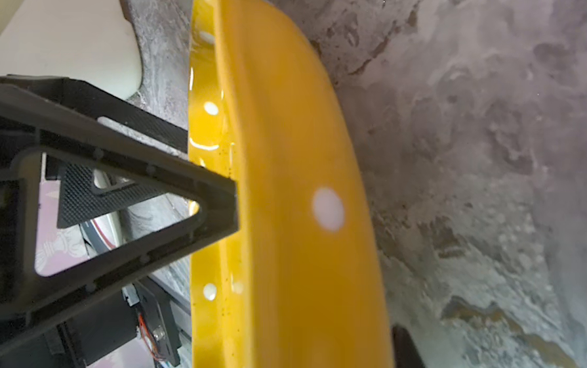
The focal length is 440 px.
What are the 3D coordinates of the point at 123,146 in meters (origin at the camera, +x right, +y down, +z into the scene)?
(-0.049, -0.011, 0.134)

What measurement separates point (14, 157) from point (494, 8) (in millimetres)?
126

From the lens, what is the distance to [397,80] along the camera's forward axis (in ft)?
0.417

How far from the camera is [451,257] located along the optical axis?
5.37 inches

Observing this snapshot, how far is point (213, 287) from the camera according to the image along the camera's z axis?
0.217 m

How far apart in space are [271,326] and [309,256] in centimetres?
1.1

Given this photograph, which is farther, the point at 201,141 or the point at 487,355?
the point at 201,141

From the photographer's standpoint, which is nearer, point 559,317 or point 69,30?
point 559,317

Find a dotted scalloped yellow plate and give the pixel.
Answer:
[283,154]

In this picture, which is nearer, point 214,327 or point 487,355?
point 487,355

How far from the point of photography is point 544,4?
0.086 m

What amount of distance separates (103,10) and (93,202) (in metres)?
0.122

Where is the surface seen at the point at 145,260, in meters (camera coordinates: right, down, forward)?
(-0.044, 0.020, 0.146)

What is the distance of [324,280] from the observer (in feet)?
0.236

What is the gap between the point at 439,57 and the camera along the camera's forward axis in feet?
0.369

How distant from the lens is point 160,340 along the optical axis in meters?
0.478

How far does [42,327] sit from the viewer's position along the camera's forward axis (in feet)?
0.444

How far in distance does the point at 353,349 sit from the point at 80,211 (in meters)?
0.196
